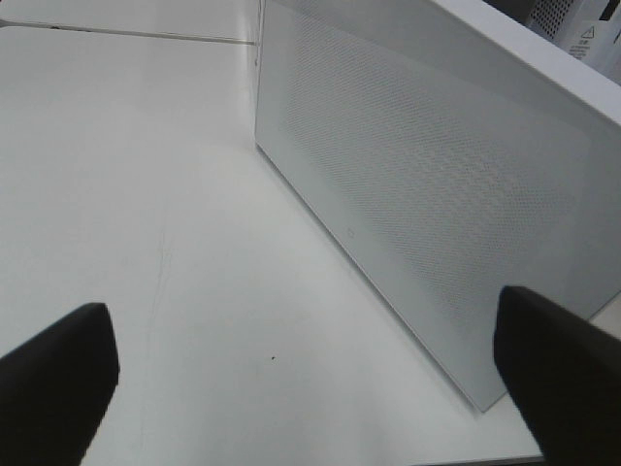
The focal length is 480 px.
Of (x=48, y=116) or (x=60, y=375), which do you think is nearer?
(x=60, y=375)

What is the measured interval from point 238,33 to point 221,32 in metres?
0.022

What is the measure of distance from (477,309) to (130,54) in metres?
0.498

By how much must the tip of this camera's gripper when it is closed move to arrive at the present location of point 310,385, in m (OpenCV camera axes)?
(0.002, 0.090, 0.215)

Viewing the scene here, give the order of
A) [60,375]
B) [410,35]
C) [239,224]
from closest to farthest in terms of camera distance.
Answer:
[60,375], [410,35], [239,224]

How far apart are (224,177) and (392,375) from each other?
0.237 meters

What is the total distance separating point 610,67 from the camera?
17.15 inches

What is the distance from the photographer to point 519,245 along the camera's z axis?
0.252 meters

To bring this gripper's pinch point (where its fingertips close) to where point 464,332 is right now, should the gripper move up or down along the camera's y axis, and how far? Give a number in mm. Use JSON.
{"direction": "down", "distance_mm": 47}

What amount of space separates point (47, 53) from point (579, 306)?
59.9 centimetres

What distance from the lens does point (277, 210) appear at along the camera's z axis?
440 millimetres

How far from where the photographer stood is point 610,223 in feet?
0.680

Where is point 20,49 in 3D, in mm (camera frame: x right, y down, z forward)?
(-340, -191, 571)

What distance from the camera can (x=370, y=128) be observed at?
0.323m

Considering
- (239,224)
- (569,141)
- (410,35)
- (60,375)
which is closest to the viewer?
(60,375)

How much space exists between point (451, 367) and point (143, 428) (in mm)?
211

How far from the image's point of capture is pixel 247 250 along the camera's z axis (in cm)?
40.7

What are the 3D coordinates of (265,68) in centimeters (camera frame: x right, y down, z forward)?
(-3.7, -12.3, 41.3)

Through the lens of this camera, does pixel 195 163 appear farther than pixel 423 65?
Yes

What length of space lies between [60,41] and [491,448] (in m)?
0.621

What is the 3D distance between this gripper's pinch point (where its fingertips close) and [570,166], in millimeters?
157

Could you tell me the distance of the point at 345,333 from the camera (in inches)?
14.35

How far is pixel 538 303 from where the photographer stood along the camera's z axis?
10.7 centimetres

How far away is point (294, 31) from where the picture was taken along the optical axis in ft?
1.173

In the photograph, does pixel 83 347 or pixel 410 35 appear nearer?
pixel 83 347

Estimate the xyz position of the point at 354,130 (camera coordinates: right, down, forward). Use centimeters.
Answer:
(3.2, -5.7, 33.8)

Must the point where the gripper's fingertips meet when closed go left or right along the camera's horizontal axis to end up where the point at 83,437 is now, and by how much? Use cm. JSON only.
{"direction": "left", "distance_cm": 4.8}
